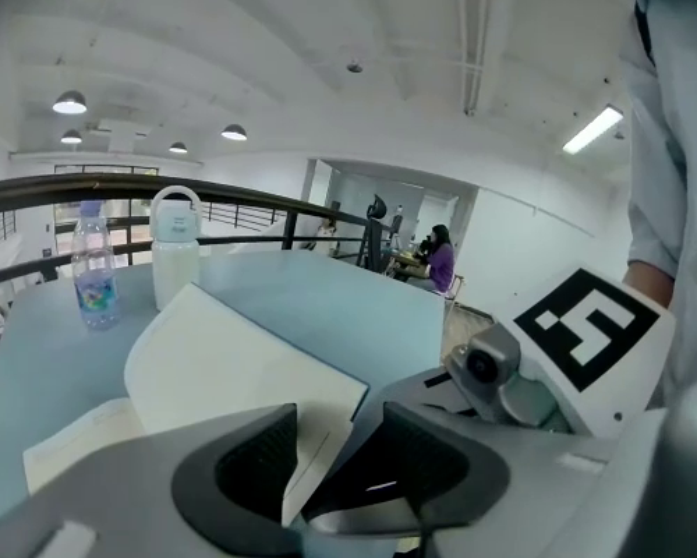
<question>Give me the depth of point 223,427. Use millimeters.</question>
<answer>57</answer>
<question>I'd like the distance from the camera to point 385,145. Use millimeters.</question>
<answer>3857</answer>
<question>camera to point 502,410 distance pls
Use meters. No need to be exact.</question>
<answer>0.07</answer>
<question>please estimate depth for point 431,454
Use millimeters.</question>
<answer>57</answer>
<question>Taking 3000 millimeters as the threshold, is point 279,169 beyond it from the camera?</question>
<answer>yes</answer>
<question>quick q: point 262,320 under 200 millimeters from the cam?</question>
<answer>no</answer>
